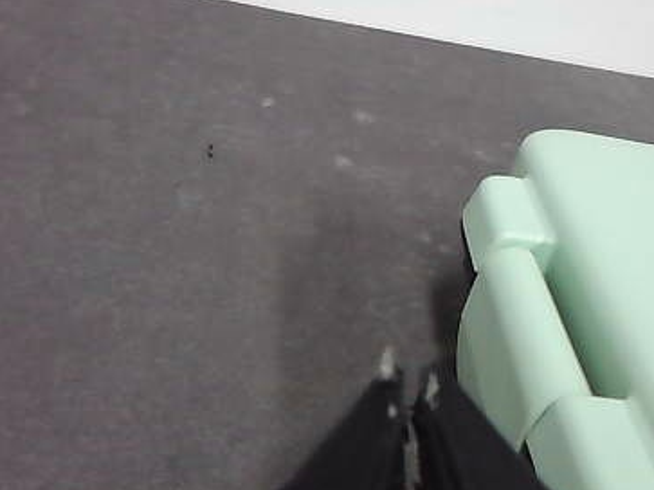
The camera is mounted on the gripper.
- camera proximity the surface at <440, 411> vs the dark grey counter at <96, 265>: the surface at <440, 411>
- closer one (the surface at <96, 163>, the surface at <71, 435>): the surface at <71, 435>
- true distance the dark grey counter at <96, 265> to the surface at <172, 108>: 16.7cm
